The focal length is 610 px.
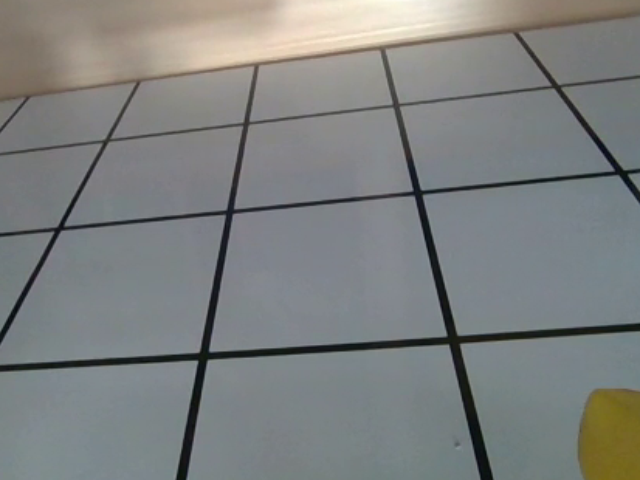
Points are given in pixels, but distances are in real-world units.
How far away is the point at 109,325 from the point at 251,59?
0.287 m

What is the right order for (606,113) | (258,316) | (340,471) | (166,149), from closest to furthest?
(340,471)
(258,316)
(606,113)
(166,149)

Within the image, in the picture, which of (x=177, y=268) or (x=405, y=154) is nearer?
(x=177, y=268)

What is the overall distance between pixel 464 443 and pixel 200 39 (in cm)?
37.8

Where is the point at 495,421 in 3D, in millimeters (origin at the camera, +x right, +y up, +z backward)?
(59, -61, -216)

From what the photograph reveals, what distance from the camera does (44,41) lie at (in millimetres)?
472

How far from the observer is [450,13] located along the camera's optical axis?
469 mm

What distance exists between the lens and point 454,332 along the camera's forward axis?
0.816ft

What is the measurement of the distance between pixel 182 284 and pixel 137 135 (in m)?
0.167

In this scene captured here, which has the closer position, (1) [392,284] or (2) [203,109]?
(1) [392,284]

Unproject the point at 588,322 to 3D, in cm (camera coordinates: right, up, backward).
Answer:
(10.2, -3.1, -24.5)

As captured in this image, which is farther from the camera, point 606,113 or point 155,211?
point 606,113

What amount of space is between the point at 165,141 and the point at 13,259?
129 mm

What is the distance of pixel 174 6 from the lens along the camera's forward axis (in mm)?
459

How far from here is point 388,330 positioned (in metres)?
0.253

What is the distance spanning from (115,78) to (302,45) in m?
0.160

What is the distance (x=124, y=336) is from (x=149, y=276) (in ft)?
0.128

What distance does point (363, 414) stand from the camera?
0.733 ft

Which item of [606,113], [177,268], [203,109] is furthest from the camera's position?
[203,109]

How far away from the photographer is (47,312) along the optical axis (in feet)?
0.926

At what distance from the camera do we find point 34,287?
0.976 feet

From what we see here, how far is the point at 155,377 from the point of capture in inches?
9.68

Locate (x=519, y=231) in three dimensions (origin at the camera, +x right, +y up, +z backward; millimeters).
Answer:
(91, 4, -292)
